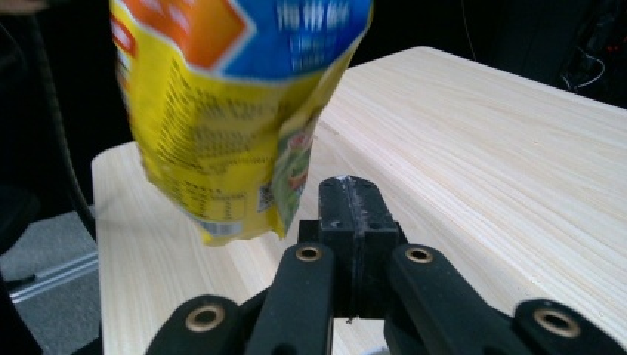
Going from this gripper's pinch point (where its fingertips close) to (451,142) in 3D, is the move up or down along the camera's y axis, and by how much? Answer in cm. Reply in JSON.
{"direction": "up", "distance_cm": 5.0}

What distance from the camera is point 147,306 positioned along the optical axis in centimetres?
25.1

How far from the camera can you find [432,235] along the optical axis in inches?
10.92

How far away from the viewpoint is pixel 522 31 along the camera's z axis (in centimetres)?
123.4

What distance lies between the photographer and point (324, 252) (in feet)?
0.241

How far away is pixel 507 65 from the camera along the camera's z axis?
1.321m

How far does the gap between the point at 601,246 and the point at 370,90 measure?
337 millimetres

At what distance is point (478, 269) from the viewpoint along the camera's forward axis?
9.77 inches

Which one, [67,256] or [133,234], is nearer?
[133,234]

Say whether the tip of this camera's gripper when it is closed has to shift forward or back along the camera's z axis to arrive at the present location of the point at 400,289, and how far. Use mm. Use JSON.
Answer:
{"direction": "back", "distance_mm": 44}

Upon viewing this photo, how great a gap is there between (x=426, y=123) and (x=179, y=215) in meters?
0.313

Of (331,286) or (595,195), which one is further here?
(595,195)

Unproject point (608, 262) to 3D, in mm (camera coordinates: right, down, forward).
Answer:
(226, 64, 243)

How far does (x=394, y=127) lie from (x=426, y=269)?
0.362m

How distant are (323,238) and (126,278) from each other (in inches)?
10.30

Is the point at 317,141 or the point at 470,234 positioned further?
the point at 317,141

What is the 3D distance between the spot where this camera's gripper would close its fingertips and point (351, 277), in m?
0.035

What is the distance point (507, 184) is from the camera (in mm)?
317

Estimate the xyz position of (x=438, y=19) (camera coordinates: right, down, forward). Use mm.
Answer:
(511, -644, 1294)

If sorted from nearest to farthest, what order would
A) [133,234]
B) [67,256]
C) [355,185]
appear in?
[355,185] → [133,234] → [67,256]

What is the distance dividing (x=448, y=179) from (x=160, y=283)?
0.287 m

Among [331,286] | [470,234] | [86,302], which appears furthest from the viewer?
[86,302]

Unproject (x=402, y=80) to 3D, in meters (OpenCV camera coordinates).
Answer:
(0.145, -0.157, 0.514)

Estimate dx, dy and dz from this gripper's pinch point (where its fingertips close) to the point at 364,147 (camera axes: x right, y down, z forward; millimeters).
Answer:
(53, -46, 272)

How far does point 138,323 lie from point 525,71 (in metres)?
1.546

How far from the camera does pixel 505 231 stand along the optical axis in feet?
0.896

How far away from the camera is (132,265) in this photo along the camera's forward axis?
0.284 meters
